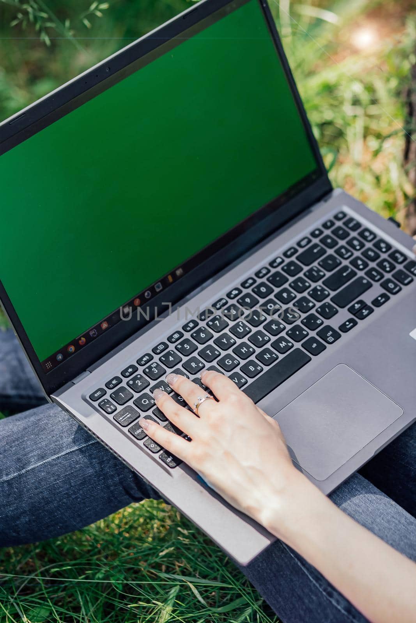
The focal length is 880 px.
Camera-to-surface at (377, 372) range, in mm? Answer in JSON.
Answer: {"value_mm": 839}
Please determine how far apart the shift key at (351, 291) and the surface at (73, 147) are. In mm, please. Answer in JSON.
Answer: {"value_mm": 312}
410mm — is the surface at (320, 281) closer than that to the camera? Answer in JSON.
Answer: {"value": false}
Can you estimate how far the surface at (377, 372) is from the black key at (277, 375), in mm? Answer in JSON.
Answer: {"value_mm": 97}
Roughly how far is the surface at (352, 418) from the surface at (320, 281) in the actual scene, in mm? Answer in JSON.
Answer: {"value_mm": 154}
I'd like the distance from the camera to the shift key at (351, 291). In mm, please. Answer in JSON.
Answer: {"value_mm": 886}
Range to the surface at (73, 147), in mm? Answer in JSON.
Answer: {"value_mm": 790}
